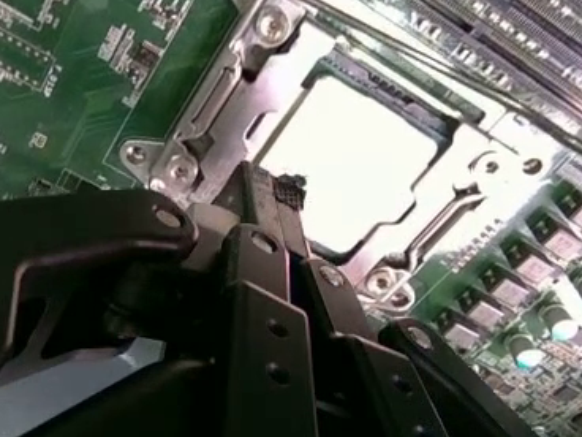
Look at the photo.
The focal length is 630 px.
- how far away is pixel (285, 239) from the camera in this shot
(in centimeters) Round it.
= 13
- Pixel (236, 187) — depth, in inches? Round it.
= 6
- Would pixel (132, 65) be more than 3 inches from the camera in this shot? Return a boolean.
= True
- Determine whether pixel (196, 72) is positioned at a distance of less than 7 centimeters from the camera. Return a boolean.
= False
